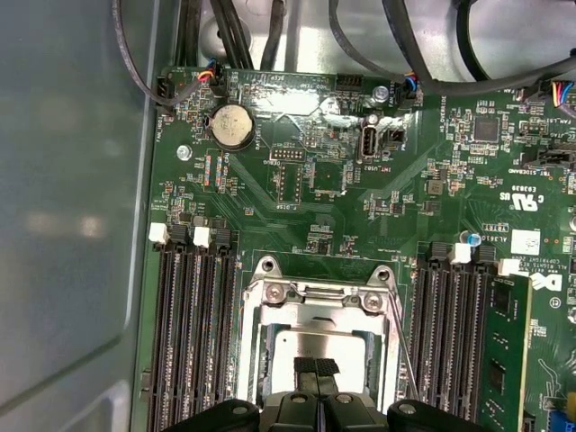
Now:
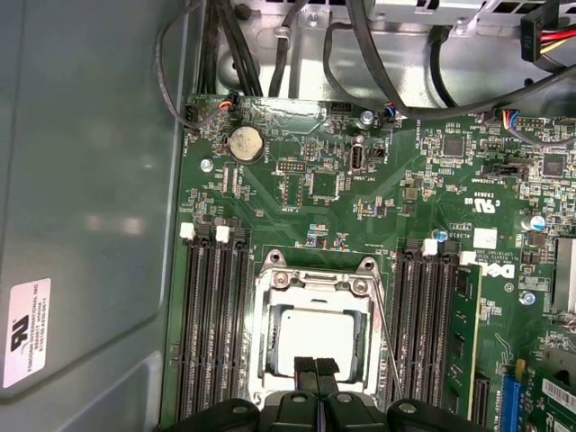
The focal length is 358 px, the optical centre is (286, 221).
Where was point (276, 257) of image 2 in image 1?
[269, 266]
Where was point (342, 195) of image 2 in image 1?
[350, 189]
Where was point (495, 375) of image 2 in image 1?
[539, 411]
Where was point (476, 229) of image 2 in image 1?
[514, 231]
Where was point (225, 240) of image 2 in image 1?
[205, 245]
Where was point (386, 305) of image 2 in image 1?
[404, 324]
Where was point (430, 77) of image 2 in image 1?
[456, 47]
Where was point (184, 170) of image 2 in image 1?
[156, 159]
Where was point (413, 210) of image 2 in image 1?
[437, 207]
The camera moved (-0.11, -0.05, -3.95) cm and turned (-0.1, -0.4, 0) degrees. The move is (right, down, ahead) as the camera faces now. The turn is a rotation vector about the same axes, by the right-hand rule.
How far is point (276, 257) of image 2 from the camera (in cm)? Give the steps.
Same point in image 1: (269, 266)
Lens distortion: small
With the camera's turn undone = (269, 266) rotated by (0.1, 0.4, 0) degrees = (272, 265)
Parallax in y = 265 - 257 = 8 px, too small to triangulate
Depth by eye: about 21.6 cm
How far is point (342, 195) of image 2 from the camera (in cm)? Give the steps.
Same point in image 1: (350, 189)
Lens distortion: small
With the camera's turn undone = (350, 189) rotated by (0.1, 0.4, 0) degrees = (353, 188)
Parallax in x = 353 - 342 = 11 px
Pixels from centre = 353 - 286 = 67 px
Depth = (focal length * move right - pixels from centre * move ahead) / parallax = (358 * (-0.11) - 67 * (-3.95)) / 11 = (-39.38 - (-264.65)) / 11 = 225.27 / 11 = 20.5 cm
